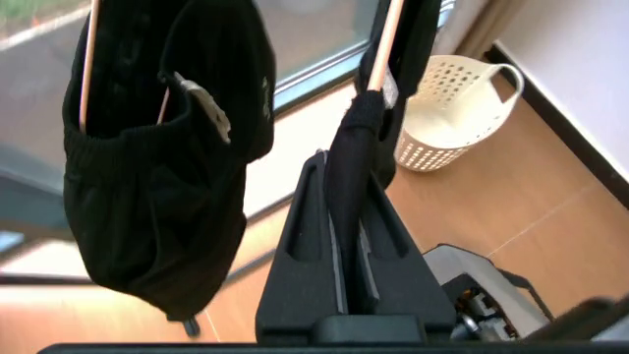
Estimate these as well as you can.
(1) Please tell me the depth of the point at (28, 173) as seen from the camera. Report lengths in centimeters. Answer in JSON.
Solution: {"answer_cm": 104.5}
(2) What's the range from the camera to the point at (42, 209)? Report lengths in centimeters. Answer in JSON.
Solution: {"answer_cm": 111.6}
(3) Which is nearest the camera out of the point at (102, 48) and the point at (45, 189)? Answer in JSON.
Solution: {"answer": "point at (102, 48)"}
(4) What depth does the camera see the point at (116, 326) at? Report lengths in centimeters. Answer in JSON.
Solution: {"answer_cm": 121.2}
